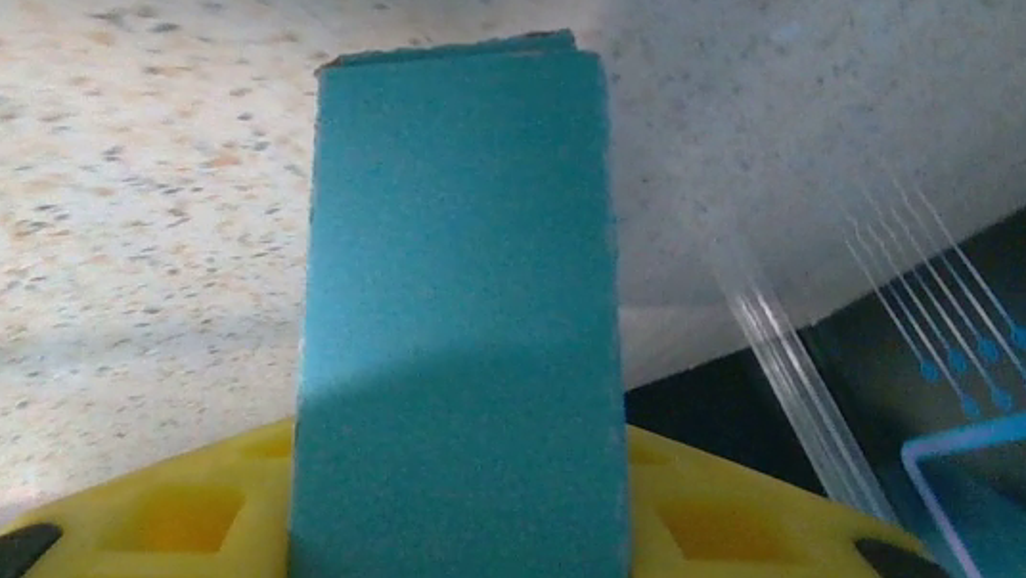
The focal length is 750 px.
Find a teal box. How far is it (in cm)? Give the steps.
Position in the image: (458, 496)
Endpoints: (305, 336), (617, 336)
Apparent size = 617 - 305 = 312 px
Actual size ≈ 2.7 cm
Distance = focal length · actual size / apparent size = 750 · 2.7 / 312 = 6.5 cm
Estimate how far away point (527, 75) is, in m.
0.069
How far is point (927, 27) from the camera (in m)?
0.183
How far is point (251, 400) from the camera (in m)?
0.281
